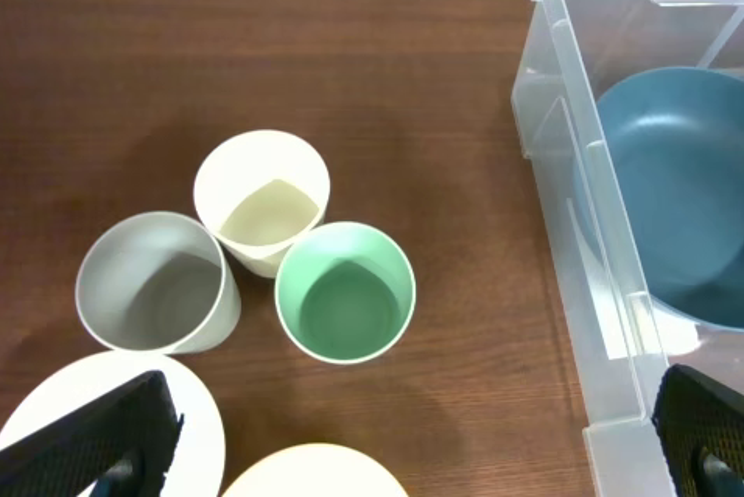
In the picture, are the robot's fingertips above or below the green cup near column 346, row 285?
In the picture, the robot's fingertips are below the green cup near column 346, row 285.

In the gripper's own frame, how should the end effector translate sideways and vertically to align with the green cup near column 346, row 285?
You'd move 5.2cm to the left and 12.6cm down.

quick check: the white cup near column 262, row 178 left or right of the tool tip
Left.

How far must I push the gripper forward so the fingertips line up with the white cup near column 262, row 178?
Roughly 24.7cm.

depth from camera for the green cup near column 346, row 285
I'd estimate 35.3cm.

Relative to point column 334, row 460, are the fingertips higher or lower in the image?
The fingertips are higher in the image.

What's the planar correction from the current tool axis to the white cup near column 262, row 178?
Shift 10.7cm to the left and 5.4cm down.

